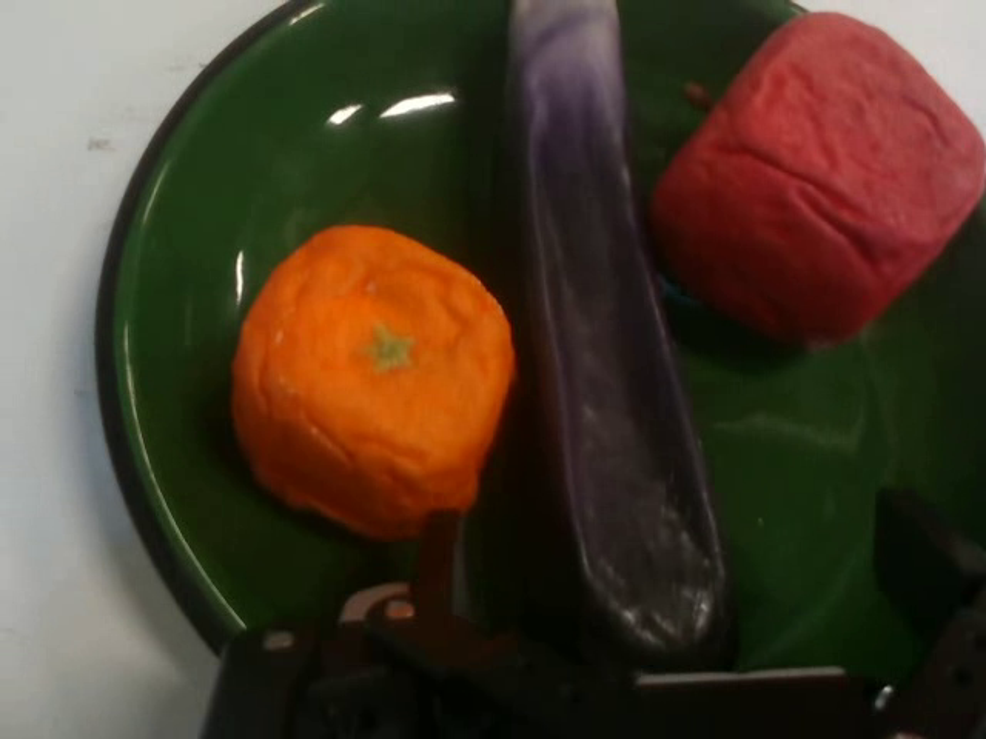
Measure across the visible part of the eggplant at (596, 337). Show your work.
Real span ≈ 3.0 cm
Endpoints: (533, 350), (665, 324)
Span in pixels = √((665 - 533)² + (350 - 324)²) = 135 px
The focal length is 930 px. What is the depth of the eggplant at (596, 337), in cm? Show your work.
Depth = focal length · real span / span in pixels = 930 · 3.0 / 135 = 20.7 cm
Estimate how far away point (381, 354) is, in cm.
18.2
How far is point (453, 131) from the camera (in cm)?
25.7
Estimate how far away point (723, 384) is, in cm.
24.3
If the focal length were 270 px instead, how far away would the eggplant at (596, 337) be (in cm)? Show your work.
Depth = focal length · real span / span in pixels = 270 · 3.0 / 135 = 6.0 cm
